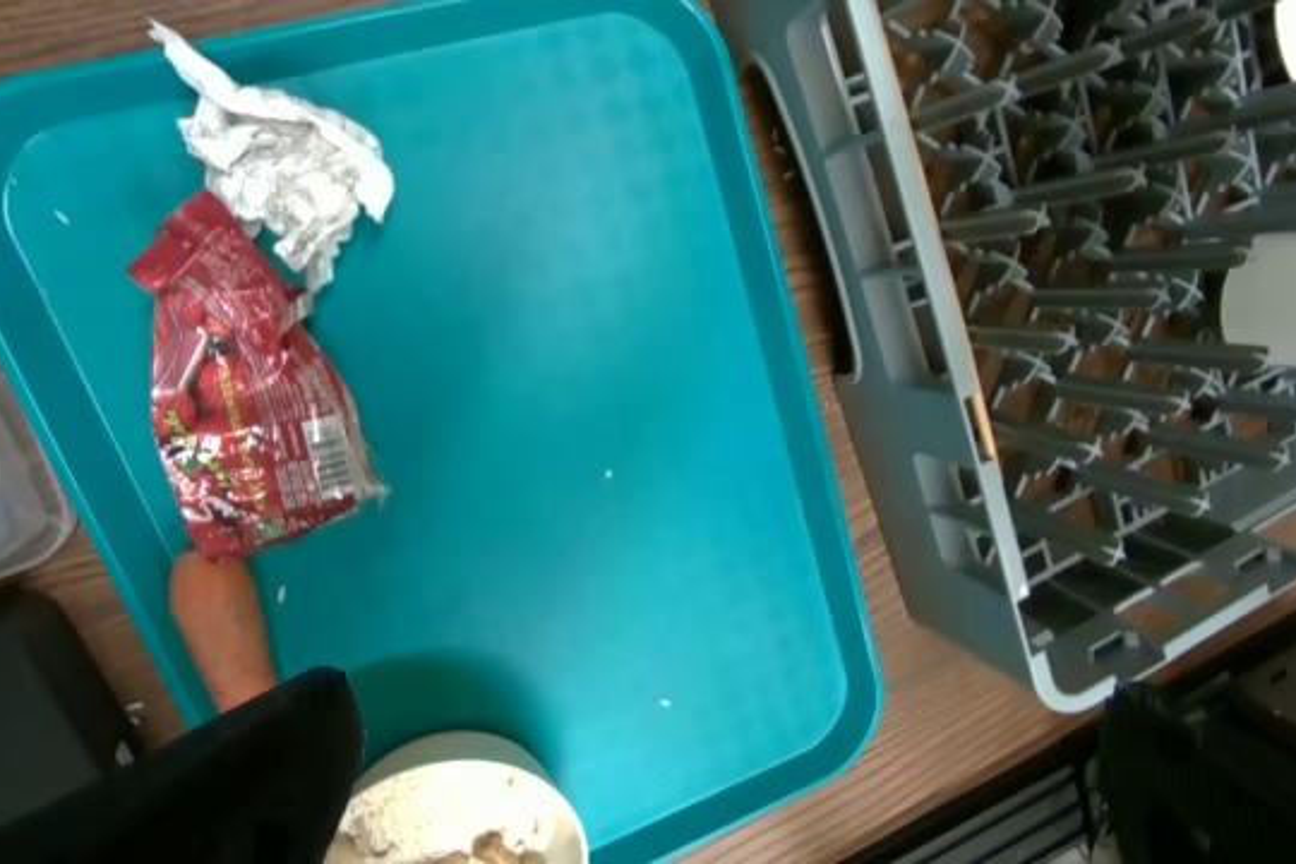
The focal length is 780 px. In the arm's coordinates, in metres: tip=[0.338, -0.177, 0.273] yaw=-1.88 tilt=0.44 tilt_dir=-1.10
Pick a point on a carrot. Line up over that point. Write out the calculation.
Carrot: at (214, 601)
Where the gripper would land: (536, 418)
Error right in the image ≈ -0.127 m
Error up in the image ≈ -0.066 m
Image right, in the arm's axes = (cos(yaw), sin(yaw)) = (cos(-1.88), sin(-1.88)) = (-0.304, -0.953)
Image up, in the arm's axes = (-sin(yaw), cos(yaw)) = (0.953, -0.304)
Move = error right × image right + error up × image up = -0.127 × (-0.304, -0.953) + (-0.066) × (0.953, -0.304) = (-0.024, 0.141) m
New position = tip + move = (0.338, -0.177) + (-0.024, 0.141) = (0.314, -0.036) m
Length of the move = √((-0.024)² + 0.141²) = 0.143 m
Already lined up (within 0.02 m)? 0.143 ≥ 0.02, so no
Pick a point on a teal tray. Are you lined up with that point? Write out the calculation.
Teal tray: at (589, 598)
Where the gripper would land: (536, 418)
Error right in the image ≈ 0.023 m
Error up in the image ≈ -0.088 m
Image right, in the arm's axes = (cos(yaw), sin(yaw)) = (cos(-1.88), sin(-1.88)) = (-0.304, -0.953)
Image up, in the arm's axes = (-sin(yaw), cos(yaw)) = (0.953, -0.304)
Move = error right × image right + error up × image up = 0.023 × (-0.304, -0.953) + (-0.088) × (0.953, -0.304) = (-0.091, 0.005) m
New position = tip + move = (0.338, -0.177) + (-0.091, 0.005) = (0.247, -0.172) m
Length of the move = √((-0.091)² + 0.005²) = 0.091 m
Lined up (within 0.02 m)? 0.091 ≥ 0.02, so no
